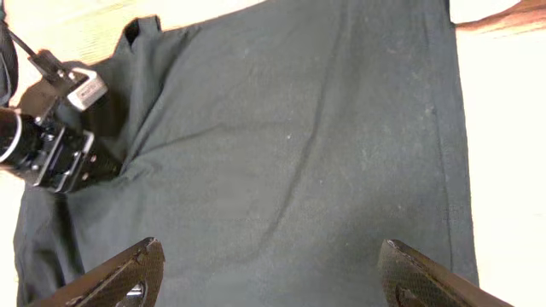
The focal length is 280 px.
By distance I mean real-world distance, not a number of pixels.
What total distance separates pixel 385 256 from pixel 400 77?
0.223m

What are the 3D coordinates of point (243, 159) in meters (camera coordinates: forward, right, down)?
(0.315, -0.031, 0.008)

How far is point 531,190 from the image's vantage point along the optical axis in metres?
0.226

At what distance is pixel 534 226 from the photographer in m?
0.223

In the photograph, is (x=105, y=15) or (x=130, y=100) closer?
(x=130, y=100)

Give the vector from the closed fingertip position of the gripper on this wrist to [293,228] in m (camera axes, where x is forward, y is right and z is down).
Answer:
(0.195, 0.025, 0.045)

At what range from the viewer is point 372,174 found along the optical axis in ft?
0.879

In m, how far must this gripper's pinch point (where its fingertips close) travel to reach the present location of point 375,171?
0.201

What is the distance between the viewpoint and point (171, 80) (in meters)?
0.358

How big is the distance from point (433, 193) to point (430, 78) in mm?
106

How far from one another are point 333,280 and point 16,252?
491 mm

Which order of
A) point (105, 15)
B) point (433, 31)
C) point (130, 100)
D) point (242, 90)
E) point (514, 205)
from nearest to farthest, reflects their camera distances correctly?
point (514, 205), point (433, 31), point (242, 90), point (130, 100), point (105, 15)

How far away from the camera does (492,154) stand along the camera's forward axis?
0.776 feet

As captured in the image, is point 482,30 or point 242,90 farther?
point 242,90

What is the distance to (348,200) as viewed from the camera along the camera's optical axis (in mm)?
274

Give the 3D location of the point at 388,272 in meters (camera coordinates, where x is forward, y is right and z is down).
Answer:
(0.088, 0.038, 0.038)

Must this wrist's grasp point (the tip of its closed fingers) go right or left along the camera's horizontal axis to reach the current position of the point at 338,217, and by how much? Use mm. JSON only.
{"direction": "right", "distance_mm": 68}

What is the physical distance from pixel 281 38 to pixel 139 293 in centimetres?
29.0

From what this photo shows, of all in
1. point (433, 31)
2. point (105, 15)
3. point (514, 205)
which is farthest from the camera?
point (105, 15)

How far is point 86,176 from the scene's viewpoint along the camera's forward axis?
0.309 meters

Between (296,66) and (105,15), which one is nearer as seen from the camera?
(296,66)

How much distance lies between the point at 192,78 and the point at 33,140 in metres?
0.176

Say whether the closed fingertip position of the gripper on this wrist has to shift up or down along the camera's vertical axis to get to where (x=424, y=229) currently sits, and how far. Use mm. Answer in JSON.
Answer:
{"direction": "down", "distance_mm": 36}

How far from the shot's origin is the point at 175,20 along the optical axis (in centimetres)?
36.4

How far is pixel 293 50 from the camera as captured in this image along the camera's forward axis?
30.5cm

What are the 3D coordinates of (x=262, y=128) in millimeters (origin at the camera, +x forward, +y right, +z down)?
(311, -9, -27)

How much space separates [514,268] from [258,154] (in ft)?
0.810
